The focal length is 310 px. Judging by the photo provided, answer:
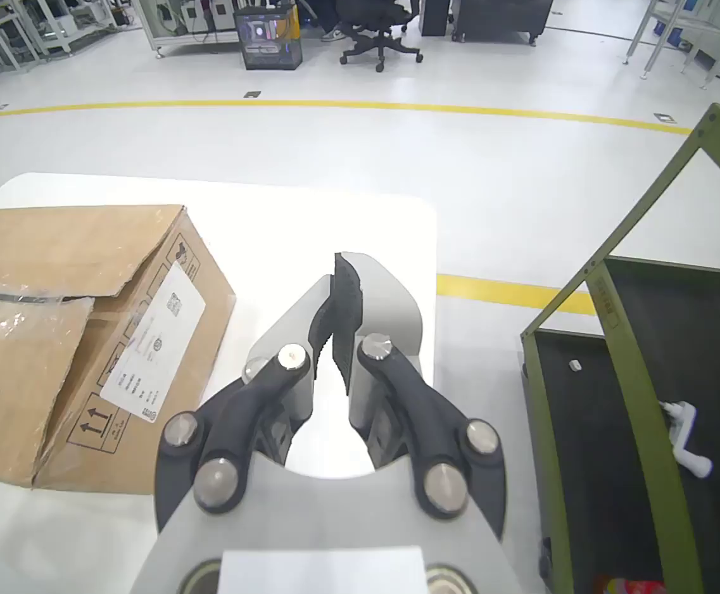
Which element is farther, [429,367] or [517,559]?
[517,559]

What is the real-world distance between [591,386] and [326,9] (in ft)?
12.111

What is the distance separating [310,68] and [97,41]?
10.815 feet

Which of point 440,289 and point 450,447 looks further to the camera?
point 440,289

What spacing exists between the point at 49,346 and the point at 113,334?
0.041m

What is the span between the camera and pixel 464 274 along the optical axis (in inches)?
47.91

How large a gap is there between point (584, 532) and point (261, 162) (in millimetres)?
1921

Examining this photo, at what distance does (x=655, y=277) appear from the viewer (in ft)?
2.056

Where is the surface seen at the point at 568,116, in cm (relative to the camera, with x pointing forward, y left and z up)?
(192.5, -138.5, 118.9)

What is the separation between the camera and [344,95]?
82.56 inches

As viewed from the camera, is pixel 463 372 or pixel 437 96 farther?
pixel 437 96

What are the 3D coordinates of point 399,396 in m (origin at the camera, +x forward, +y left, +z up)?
(0.079, -0.010, -0.025)

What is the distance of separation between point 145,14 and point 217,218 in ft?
11.955

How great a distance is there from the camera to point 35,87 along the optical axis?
96.37 inches

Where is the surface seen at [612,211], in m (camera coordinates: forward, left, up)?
(1.422, -1.199, 0.405)

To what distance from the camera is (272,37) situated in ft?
7.362

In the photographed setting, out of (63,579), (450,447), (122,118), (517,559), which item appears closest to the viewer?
(450,447)

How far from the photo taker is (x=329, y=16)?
2.713 meters

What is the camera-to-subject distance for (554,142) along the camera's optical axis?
1.752 metres

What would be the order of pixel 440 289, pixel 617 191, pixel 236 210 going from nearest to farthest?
pixel 236 210 < pixel 440 289 < pixel 617 191

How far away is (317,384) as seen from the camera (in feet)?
1.158

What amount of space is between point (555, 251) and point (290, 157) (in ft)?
4.653

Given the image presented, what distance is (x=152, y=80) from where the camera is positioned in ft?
7.710
